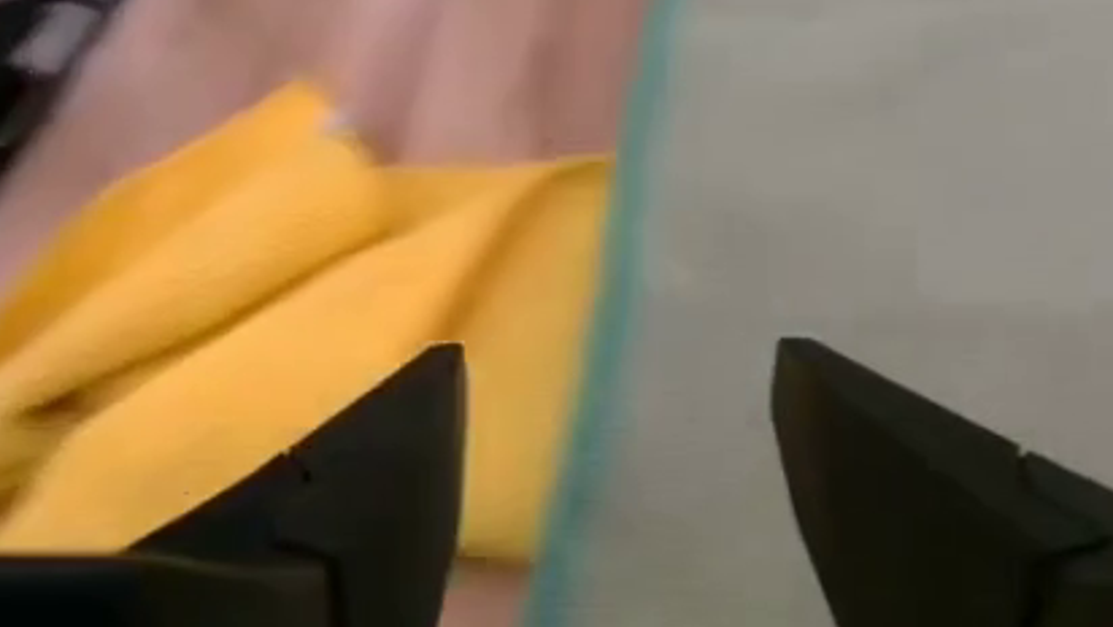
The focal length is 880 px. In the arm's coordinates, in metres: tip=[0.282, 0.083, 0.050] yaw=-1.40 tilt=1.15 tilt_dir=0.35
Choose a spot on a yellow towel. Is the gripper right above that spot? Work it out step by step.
Yellow towel: at (255, 277)
Spot straight below the gripper: (733, 570)
Offset right in the picture ~ -0.100 m
Offset up in the picture ~ 0.077 m
Picture right, in the arm's axes = (cos(yaw), sin(yaw)) = (cos(-1.40), sin(-1.40)) = (0.170, -0.985)
Picture up, in the arm's axes = (-sin(yaw), cos(yaw)) = (0.985, 0.170)
Move = offset right * picture right + offset up * picture up = -0.100 * (0.170, -0.985) + 0.077 * (0.985, 0.170) = (0.059, 0.112) m
New position = tip + move = (0.282, 0.083) + (0.059, 0.112) = (0.341, 0.195) m
Distance to move = sqrt(0.059**2 + 0.112**2) = 0.127 m
Lined up (within 0.02 m)? 0.127 >= 0.02, so no
